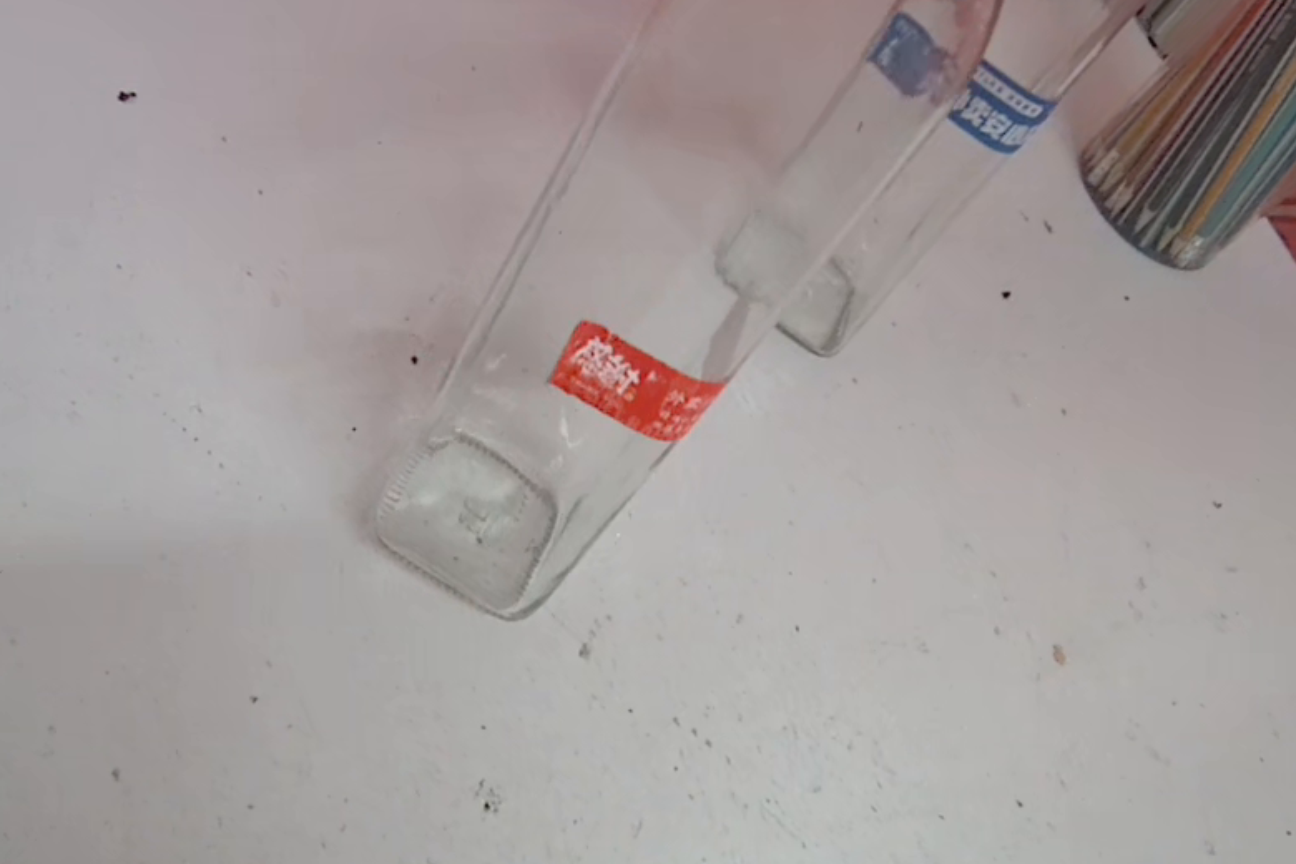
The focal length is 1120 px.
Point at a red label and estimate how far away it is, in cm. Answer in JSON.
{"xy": [618, 378], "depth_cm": 26.6}
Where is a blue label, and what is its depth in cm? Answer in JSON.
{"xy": [1017, 108], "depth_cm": 33.5}
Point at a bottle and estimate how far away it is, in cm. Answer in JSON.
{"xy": [818, 25], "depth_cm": 20.4}
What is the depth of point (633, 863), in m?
0.300
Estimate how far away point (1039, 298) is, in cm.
50.4
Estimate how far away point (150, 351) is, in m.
0.321
